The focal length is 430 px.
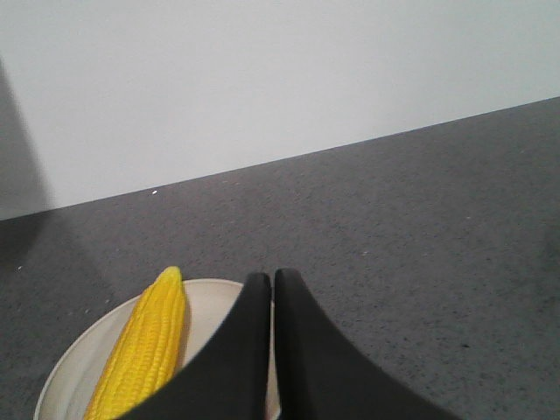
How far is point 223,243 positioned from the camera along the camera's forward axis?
1.594ft

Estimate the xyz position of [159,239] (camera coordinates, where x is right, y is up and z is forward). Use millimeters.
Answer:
(-130, -65, 515)

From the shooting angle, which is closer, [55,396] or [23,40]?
[55,396]

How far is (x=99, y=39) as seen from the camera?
1.862 ft

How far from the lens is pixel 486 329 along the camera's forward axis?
332 mm

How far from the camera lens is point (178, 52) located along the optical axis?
58.6 centimetres

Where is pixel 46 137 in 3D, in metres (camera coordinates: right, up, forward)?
(-0.313, 0.065, 0.618)

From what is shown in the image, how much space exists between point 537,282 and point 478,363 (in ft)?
0.346

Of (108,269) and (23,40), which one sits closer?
(108,269)

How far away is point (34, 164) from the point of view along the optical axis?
0.634m

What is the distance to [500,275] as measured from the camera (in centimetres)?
37.8

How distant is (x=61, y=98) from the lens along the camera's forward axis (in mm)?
596

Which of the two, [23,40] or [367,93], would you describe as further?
[367,93]

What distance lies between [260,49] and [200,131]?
0.475ft

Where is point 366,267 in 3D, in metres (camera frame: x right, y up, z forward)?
(0.092, -0.079, 0.414)

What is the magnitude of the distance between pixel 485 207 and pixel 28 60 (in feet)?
1.903

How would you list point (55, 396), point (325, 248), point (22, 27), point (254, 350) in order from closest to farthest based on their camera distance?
1. point (254, 350)
2. point (55, 396)
3. point (325, 248)
4. point (22, 27)

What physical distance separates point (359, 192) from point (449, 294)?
189 mm

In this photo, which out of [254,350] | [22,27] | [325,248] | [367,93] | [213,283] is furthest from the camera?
[367,93]

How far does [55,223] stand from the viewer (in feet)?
1.922

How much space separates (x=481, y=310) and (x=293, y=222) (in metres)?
0.214

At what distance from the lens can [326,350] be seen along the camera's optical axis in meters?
0.076
